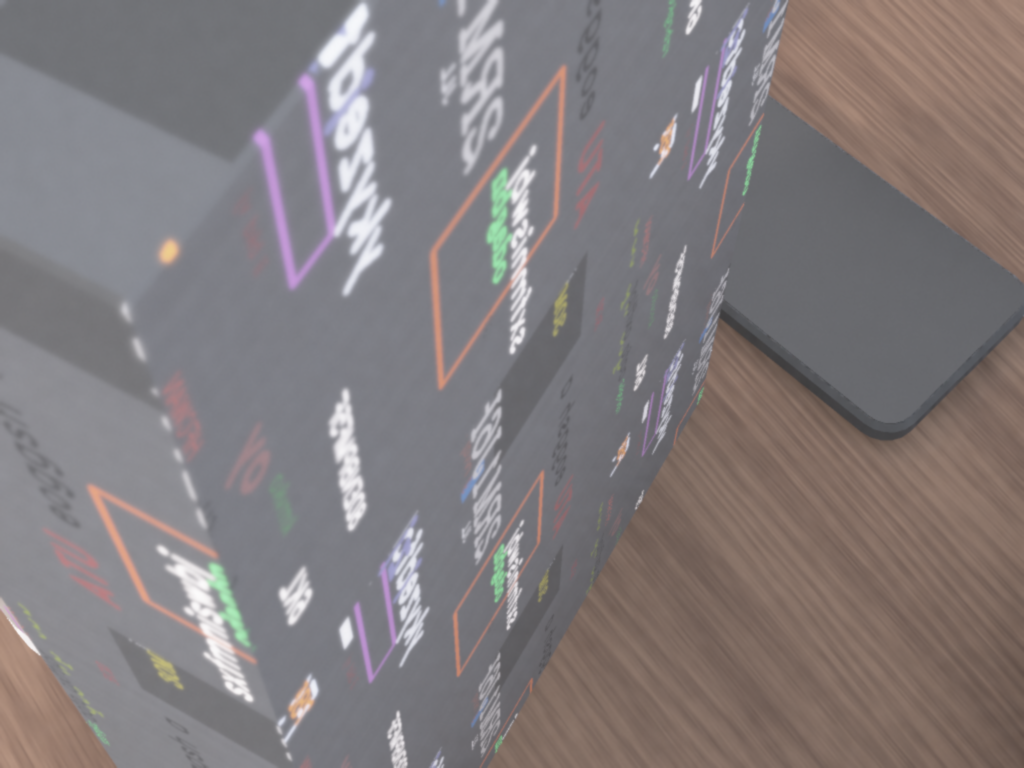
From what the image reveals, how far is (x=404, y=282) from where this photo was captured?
197mm

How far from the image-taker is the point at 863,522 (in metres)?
0.456

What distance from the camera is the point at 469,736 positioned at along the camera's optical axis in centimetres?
37.6

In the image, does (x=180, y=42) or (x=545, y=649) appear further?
(x=545, y=649)

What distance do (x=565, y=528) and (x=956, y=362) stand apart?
161 mm

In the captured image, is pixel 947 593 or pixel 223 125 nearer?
pixel 223 125

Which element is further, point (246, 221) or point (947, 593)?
point (947, 593)

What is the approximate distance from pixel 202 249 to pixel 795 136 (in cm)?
39.2

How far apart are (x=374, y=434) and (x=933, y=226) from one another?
0.324m

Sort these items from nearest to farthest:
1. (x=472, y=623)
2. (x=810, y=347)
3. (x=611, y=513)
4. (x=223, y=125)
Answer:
(x=223, y=125) → (x=472, y=623) → (x=611, y=513) → (x=810, y=347)

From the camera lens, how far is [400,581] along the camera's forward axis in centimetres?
25.8

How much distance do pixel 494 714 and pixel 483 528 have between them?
11.3 centimetres

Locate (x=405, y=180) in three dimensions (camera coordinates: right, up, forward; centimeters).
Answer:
(-1.2, 2.3, 18.2)

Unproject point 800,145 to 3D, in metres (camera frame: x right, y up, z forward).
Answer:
(0.090, 0.075, 0.511)

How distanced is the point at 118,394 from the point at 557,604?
0.856 ft

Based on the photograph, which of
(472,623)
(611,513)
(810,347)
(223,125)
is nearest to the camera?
(223,125)

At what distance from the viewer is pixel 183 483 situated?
166mm

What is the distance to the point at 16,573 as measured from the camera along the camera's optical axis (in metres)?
0.242

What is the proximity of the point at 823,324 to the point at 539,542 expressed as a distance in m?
0.164

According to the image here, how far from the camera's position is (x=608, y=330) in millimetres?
316

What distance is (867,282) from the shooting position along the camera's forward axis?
1.594 ft

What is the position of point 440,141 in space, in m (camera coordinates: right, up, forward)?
(-0.008, 0.028, 0.186)

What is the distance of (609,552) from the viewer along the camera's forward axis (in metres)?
0.446
